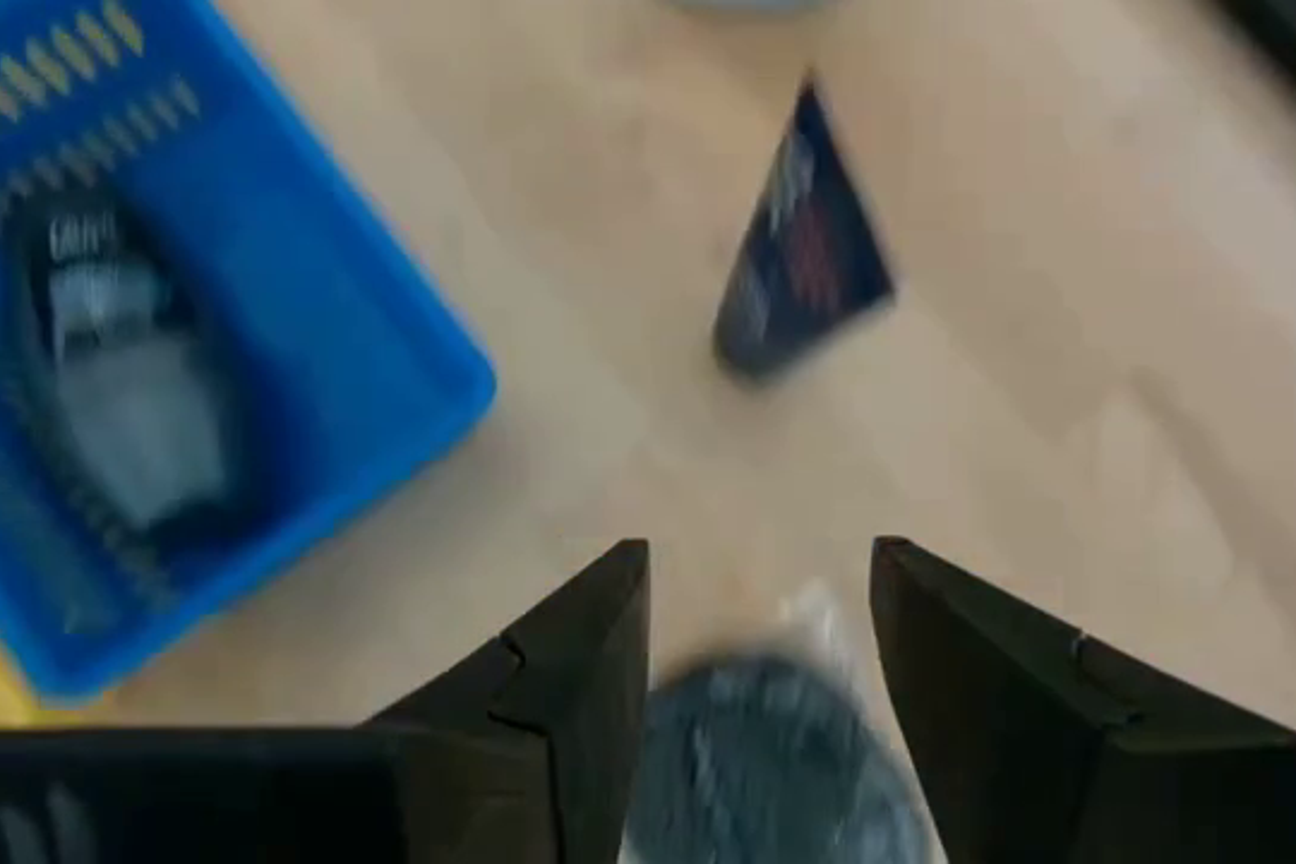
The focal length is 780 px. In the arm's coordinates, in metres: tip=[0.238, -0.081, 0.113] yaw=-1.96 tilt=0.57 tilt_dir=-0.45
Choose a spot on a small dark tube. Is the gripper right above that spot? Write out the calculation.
Small dark tube: at (805, 243)
Going straight down, the gripper lands at: (704, 582)
Offset right in the picture ≈ 0.017 m
Offset up in the picture ≈ 0.067 m
Picture right, in the arm's axes = (cos(yaw), sin(yaw)) = (cos(-1.96), sin(-1.96)) = (-0.379, -0.925)
Picture up, in the arm's axes = (-sin(yaw), cos(yaw)) = (0.925, -0.379)
Move = offset right × picture right + offset up × picture up = 0.017 × (-0.379, -0.925) + 0.067 × (0.925, -0.379) = (0.056, -0.041) m
Target = tip + move = (0.238, -0.081) + (0.056, -0.041) = (0.294, -0.122) m
Distance to move = √(0.056² + (-0.041)²) = 0.069 m
Lined up (within 0.02 m)? 0.069 ≥ 0.02, so no
